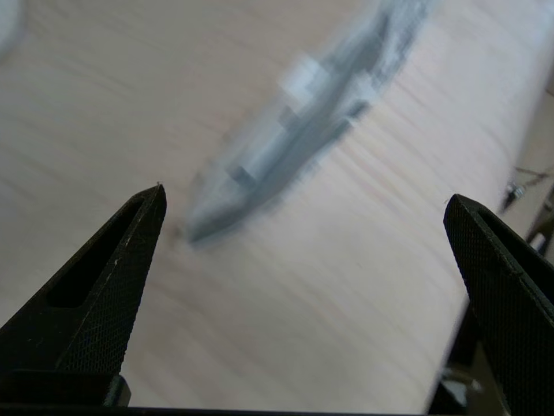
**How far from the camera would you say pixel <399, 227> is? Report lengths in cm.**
~19.8 cm

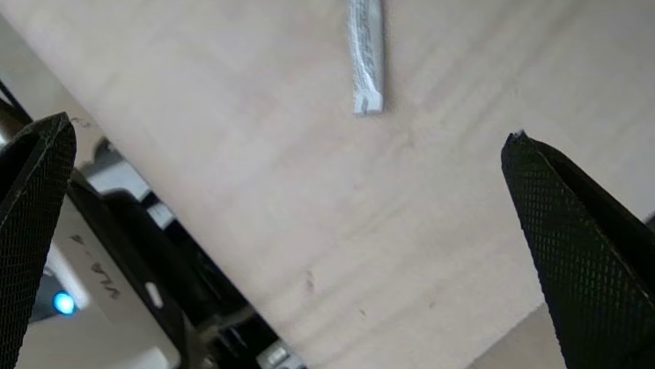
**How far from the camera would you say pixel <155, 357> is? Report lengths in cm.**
~42.6 cm

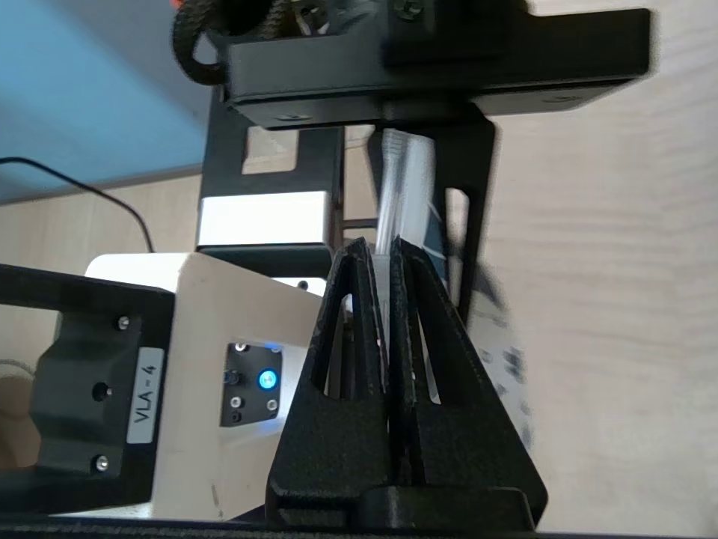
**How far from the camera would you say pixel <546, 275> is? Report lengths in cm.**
~29.0 cm

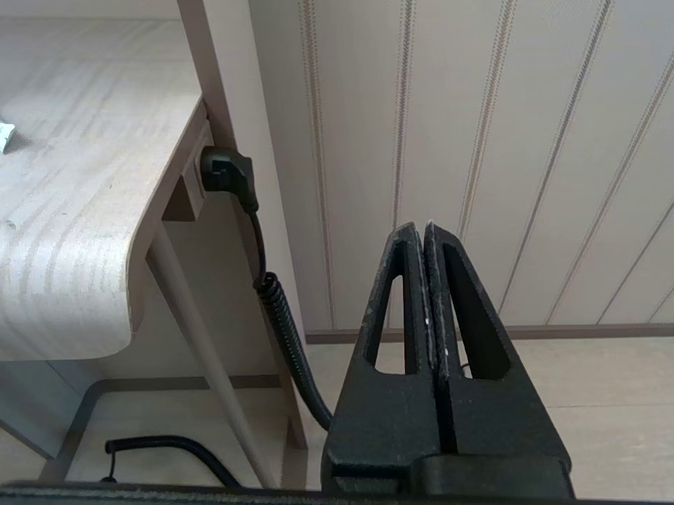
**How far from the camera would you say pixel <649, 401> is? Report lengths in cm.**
~105.8 cm

